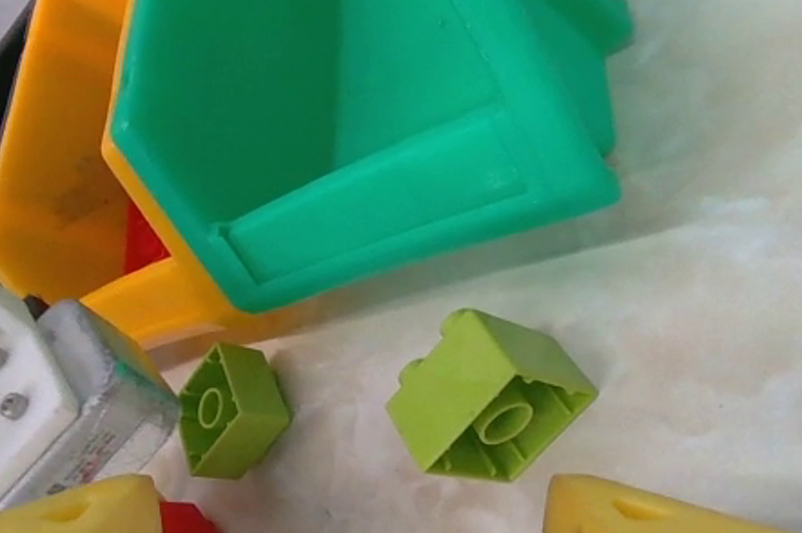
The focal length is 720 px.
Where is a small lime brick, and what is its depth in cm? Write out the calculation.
Position in the image: (234, 410)
Opposite edges: (189, 465), (269, 362)
Size in pixels = √((269 − 189)² + (465 − 362)²) = 130 px
True size ≈ 4.2 cm
Depth = focal length × true size / size in pixels = 720 × 4.2 / 130 = 23.3 cm
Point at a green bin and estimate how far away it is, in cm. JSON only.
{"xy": [349, 71], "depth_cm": 25.7}
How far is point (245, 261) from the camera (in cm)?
20.6
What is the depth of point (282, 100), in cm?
23.3
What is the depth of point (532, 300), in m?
0.180
